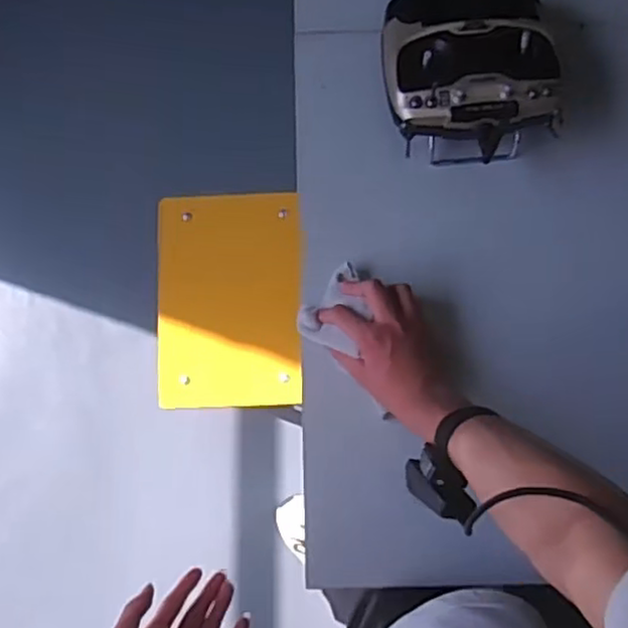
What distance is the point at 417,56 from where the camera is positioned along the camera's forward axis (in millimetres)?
702

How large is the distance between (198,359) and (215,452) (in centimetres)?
45.4

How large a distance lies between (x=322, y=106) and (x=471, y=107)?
169 mm

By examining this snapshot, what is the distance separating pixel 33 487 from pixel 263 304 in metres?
0.74

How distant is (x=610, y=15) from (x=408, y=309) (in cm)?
40.6

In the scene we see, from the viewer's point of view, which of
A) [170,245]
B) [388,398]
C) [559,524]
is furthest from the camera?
[170,245]

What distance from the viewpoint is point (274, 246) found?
3.751 ft

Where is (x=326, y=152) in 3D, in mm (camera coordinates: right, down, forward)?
(13, -176, 764)

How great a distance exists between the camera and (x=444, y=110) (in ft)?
2.28

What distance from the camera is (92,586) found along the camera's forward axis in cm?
149.1

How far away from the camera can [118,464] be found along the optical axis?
1500 mm

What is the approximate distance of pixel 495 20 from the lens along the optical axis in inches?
28.00

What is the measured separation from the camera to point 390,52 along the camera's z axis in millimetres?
720

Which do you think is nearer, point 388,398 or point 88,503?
point 388,398

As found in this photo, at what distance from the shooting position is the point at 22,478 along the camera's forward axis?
1515mm

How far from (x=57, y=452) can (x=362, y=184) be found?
41.98 inches

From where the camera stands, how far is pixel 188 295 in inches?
44.52

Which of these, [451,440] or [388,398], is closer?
[451,440]

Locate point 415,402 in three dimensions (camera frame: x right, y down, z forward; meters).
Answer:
(0.096, 0.083, 0.662)

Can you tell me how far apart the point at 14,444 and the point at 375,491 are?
1068 mm

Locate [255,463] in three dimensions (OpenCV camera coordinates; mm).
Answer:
(-122, 308, 1440)

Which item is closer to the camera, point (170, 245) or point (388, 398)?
point (388, 398)

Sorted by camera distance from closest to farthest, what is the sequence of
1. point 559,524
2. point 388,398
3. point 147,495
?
point 559,524 < point 388,398 < point 147,495
